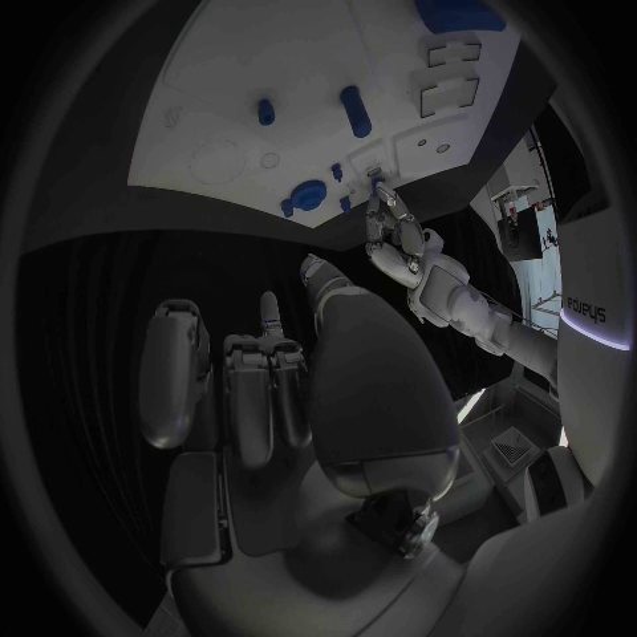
Operator: Could you check if pixel <450, 377> is closer to the camera than 40 cm? Answer yes or no.
Robot: No
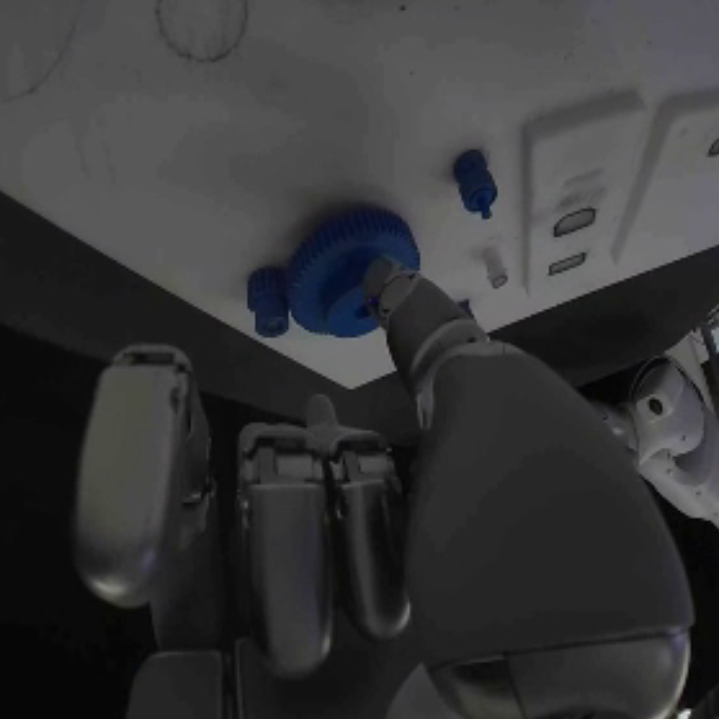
Operator: Could you check if pixel <220, 199> is closer to the camera than 9 cm? Answer yes or no.
Robot: No
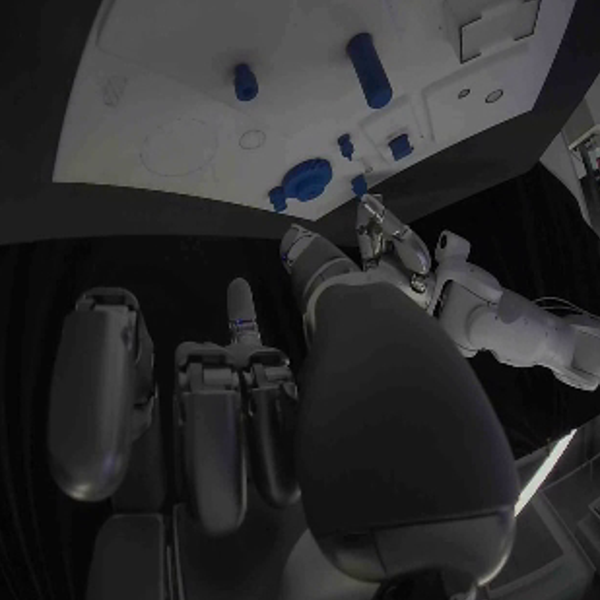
Operator: Could you check if pixel <402, 123> is closer to the camera than 15 cm? Answer yes or no.
Robot: No
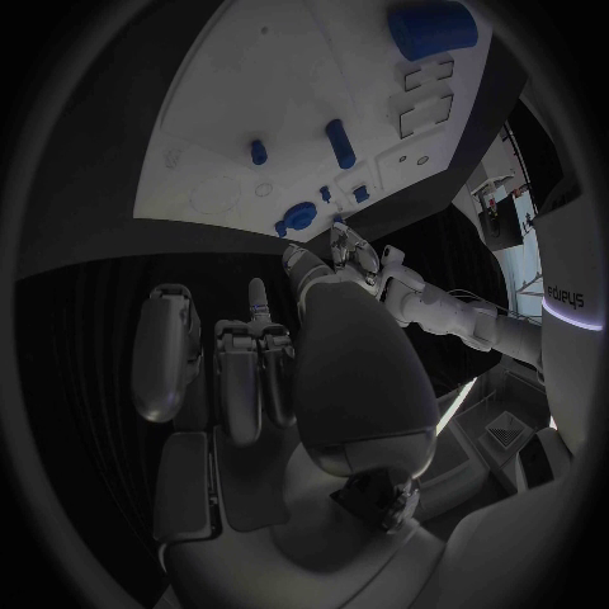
Operator: Could you check if pixel <279, 170> is closer to the camera than 7 cm? Answer yes or no.
Robot: No
